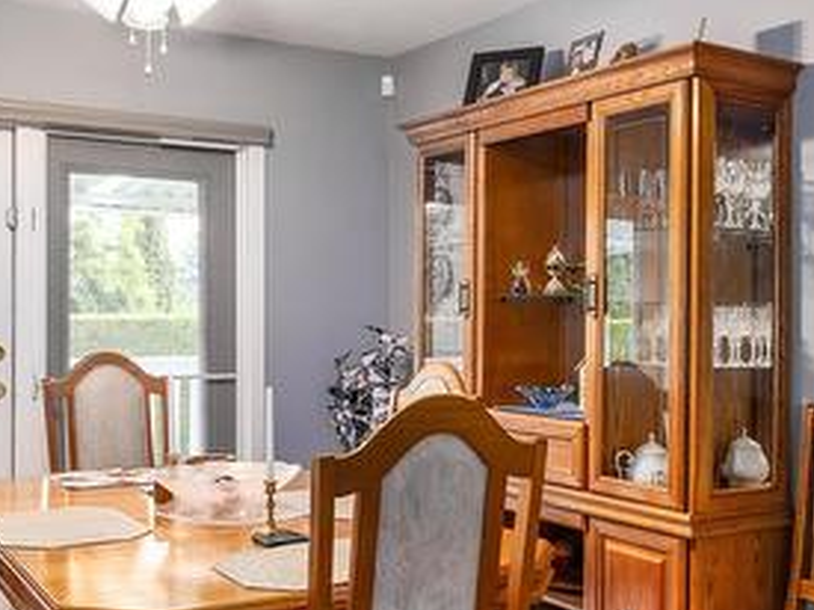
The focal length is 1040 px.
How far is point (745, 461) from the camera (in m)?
2.816
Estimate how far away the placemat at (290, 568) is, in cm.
203.9
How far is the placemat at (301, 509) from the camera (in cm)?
264.6
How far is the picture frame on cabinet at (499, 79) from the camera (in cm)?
371.1
